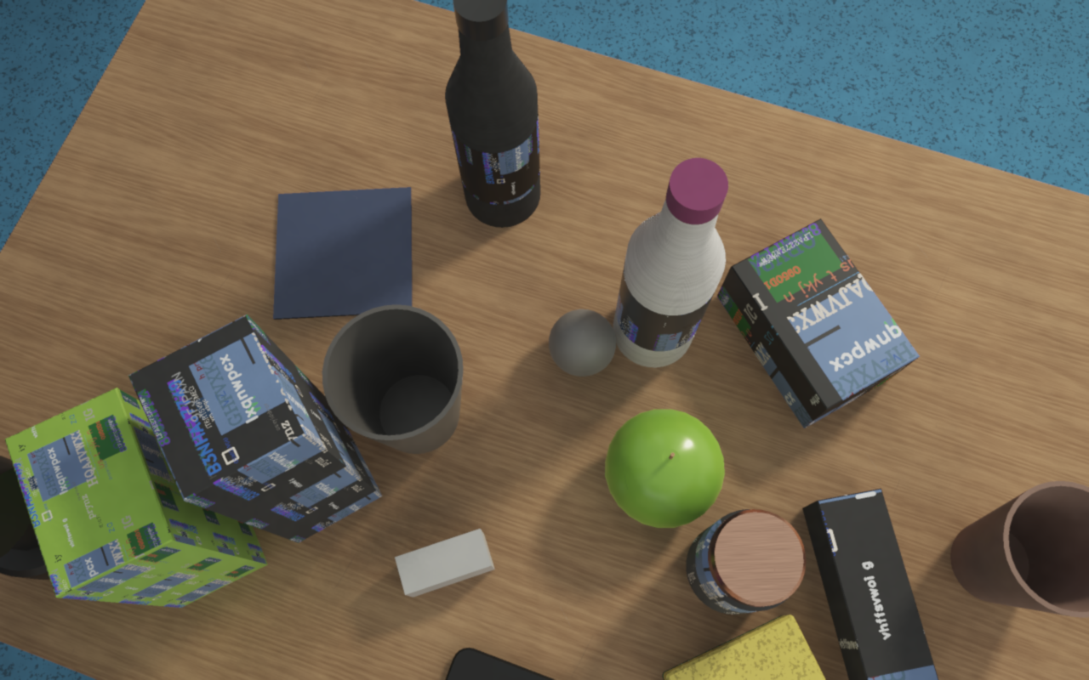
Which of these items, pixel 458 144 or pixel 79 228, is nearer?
pixel 458 144

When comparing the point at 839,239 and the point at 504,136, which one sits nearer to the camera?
the point at 504,136

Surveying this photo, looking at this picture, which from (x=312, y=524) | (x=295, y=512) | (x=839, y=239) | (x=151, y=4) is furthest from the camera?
(x=151, y=4)

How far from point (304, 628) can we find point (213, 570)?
0.267 ft

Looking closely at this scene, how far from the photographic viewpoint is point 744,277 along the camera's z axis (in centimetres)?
63.3

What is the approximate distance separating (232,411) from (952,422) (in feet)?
1.627

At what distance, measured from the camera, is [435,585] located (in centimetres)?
59.9

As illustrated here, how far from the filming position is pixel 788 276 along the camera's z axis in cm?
63.3

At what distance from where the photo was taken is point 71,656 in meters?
0.618

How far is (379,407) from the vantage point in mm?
664

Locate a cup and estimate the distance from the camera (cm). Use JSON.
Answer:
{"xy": [396, 377], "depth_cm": 66.4}

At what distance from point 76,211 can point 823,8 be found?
5.188 ft

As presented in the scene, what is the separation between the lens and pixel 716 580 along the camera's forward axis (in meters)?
0.540

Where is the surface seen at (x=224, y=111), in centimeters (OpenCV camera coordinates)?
(-26.2, -18.7, 74.8)

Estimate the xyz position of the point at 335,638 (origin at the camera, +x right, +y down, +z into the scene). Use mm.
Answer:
(-142, 203, 619)

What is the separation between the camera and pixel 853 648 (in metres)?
0.585

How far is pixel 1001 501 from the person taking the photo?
0.643 m

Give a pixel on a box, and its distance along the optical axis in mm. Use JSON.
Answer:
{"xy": [253, 434], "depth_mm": 450}

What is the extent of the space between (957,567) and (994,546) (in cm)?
7.8
